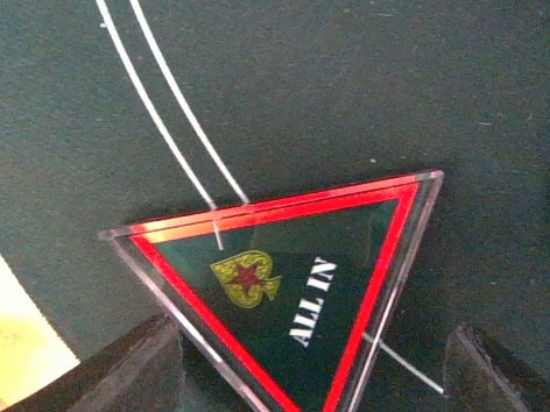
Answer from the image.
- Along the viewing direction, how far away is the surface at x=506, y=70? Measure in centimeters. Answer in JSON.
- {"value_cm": 9.1}
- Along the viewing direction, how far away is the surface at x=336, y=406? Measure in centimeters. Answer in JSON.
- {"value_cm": 9.8}
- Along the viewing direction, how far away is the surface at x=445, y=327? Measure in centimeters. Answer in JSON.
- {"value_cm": 9.8}
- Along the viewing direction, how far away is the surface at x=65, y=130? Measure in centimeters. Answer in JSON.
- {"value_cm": 10.1}
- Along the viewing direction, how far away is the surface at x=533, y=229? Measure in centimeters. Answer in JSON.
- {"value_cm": 9.4}
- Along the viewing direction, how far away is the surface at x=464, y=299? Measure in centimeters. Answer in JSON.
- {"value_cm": 9.7}
